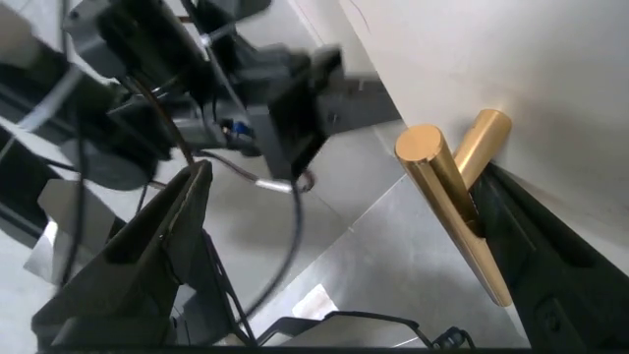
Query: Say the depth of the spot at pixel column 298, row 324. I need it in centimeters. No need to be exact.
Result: Roughly 71 centimeters.
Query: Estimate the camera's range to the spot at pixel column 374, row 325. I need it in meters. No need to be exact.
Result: About 0.63 meters.
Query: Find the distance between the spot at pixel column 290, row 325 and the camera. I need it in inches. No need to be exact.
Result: Roughly 28 inches from the viewpoint.
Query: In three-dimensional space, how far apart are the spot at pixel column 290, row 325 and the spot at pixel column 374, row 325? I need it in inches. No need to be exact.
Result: 8 inches
